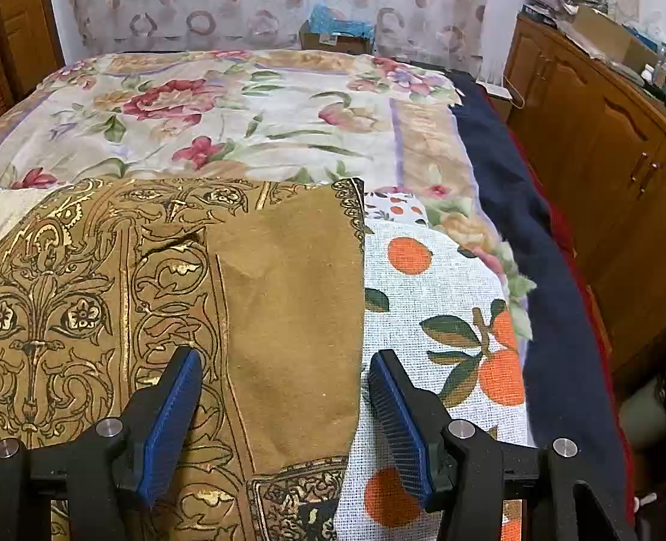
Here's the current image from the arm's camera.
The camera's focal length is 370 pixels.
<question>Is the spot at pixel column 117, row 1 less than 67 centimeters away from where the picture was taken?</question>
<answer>No.</answer>
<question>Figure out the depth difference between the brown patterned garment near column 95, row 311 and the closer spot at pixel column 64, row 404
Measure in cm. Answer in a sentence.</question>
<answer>It's 2 centimeters deeper.</answer>
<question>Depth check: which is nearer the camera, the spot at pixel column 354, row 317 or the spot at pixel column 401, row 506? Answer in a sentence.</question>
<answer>It looks like the spot at pixel column 401, row 506 is nearer.</answer>
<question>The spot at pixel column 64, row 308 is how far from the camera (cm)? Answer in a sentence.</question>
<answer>It's 12 centimeters away.</answer>
